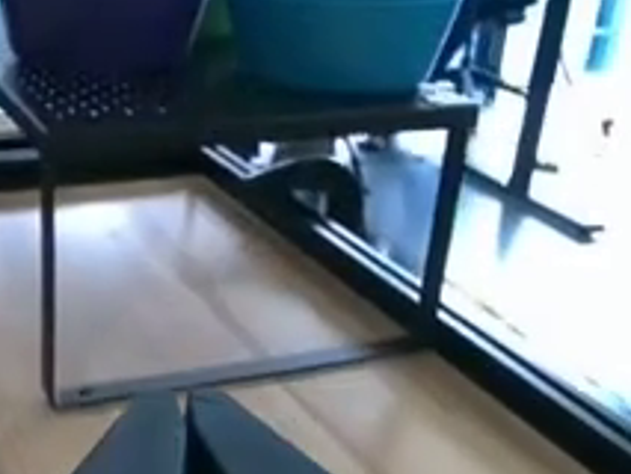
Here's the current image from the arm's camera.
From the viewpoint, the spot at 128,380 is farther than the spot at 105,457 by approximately 38.2 centimetres.
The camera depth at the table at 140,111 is 42.8 centimetres.
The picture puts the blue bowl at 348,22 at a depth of 45.8 centimetres.
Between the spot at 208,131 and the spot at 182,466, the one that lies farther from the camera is the spot at 208,131.
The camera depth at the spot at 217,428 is 9.2 centimetres.
